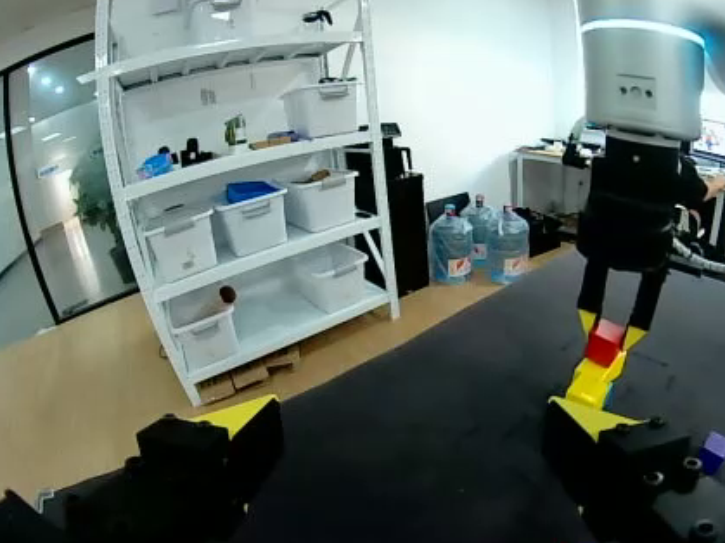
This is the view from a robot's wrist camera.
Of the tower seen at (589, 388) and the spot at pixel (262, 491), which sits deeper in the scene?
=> The spot at pixel (262, 491)
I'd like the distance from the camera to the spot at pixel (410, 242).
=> 198.3 cm
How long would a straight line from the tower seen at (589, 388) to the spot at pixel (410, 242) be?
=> 174.1 cm
